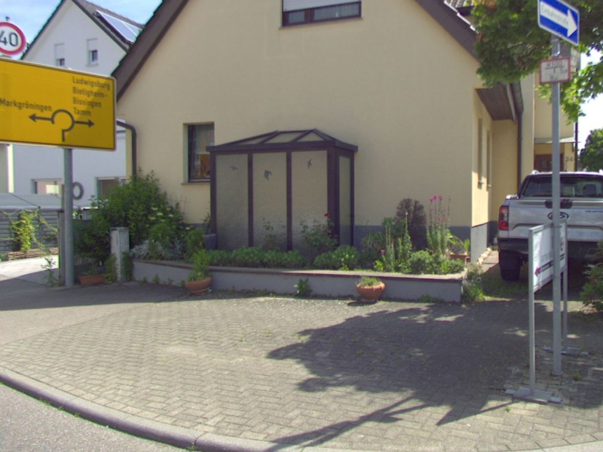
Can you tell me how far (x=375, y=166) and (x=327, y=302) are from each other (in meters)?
3.47

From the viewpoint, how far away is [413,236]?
9.14 meters

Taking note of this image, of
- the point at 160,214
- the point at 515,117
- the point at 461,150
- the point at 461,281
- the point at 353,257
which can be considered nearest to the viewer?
the point at 461,281

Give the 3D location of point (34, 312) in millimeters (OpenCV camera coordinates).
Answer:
(-4072, 1290, 8715)

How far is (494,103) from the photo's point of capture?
37.2 feet

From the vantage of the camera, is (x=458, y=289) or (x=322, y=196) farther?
(x=322, y=196)

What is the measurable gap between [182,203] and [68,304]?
12.1 ft

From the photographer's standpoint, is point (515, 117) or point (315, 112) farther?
point (515, 117)

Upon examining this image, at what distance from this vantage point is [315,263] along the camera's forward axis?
29.5 feet

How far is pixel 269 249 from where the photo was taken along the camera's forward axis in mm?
9854

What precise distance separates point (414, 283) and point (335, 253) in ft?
5.69

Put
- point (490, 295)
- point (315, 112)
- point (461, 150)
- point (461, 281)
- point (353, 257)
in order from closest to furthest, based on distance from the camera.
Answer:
1. point (461, 281)
2. point (490, 295)
3. point (353, 257)
4. point (461, 150)
5. point (315, 112)

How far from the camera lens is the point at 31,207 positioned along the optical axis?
17108 millimetres

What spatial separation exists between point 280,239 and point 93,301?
10.8ft

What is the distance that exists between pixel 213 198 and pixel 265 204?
123cm

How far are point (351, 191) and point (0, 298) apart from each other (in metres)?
6.83

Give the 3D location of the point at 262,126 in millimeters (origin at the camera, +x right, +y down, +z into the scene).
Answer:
(-794, -2015, 11292)

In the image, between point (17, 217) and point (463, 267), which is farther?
point (17, 217)

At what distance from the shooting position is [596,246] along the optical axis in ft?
23.8

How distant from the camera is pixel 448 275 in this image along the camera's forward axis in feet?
24.9

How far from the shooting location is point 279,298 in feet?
27.8

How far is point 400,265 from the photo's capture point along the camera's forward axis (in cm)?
820

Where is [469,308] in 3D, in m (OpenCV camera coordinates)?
(2.25, 1.07, 7.05)
